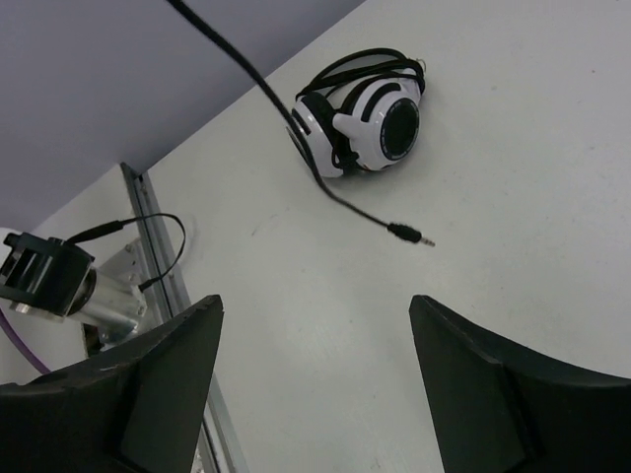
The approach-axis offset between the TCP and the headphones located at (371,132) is 26.2 cm.
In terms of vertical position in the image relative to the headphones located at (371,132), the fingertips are further down.
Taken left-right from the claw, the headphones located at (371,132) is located 5.6 cm to the right.
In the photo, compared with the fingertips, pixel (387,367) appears lower.
